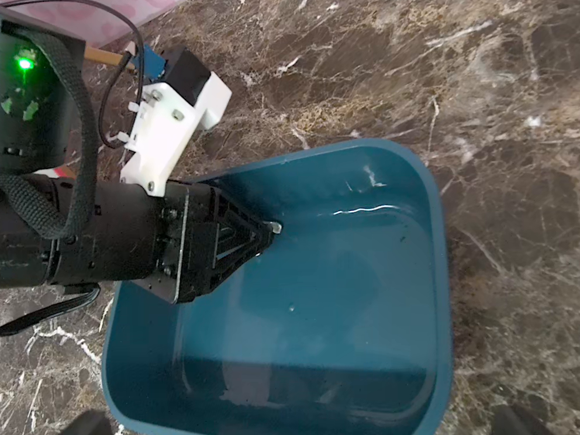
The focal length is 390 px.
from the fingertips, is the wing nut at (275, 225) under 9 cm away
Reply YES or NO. NO
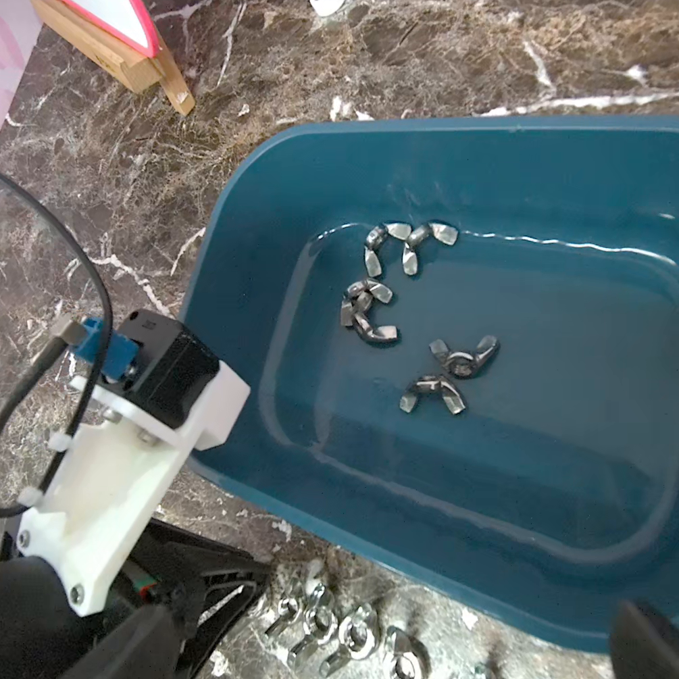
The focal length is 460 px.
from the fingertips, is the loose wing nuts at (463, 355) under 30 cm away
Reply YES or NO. YES
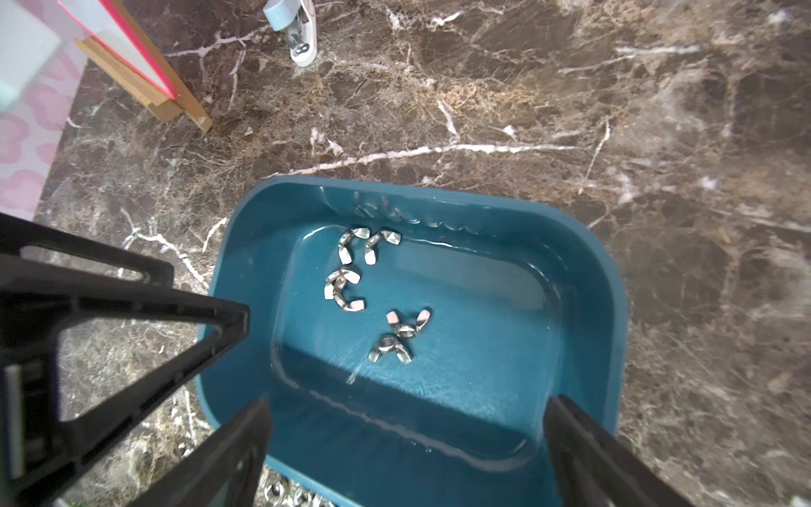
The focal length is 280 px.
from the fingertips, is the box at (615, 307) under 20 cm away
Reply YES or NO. YES
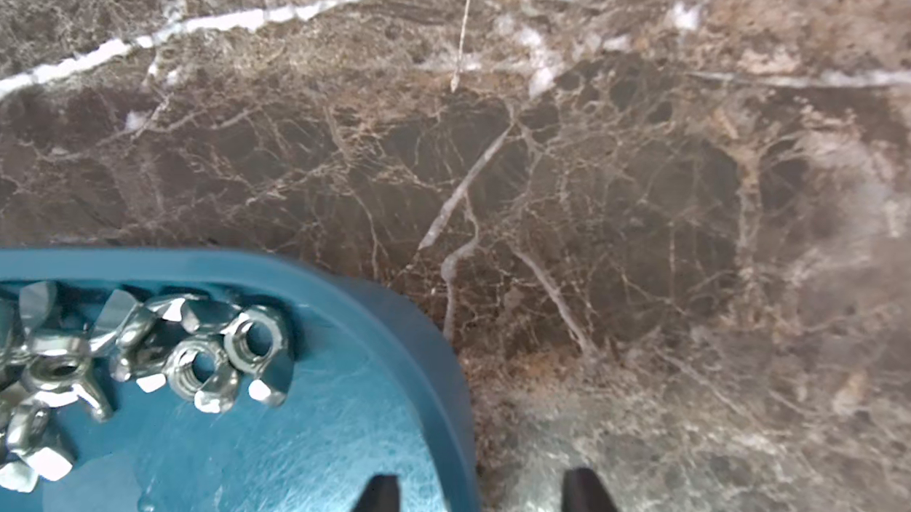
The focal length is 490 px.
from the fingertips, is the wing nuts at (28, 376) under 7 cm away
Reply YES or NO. NO
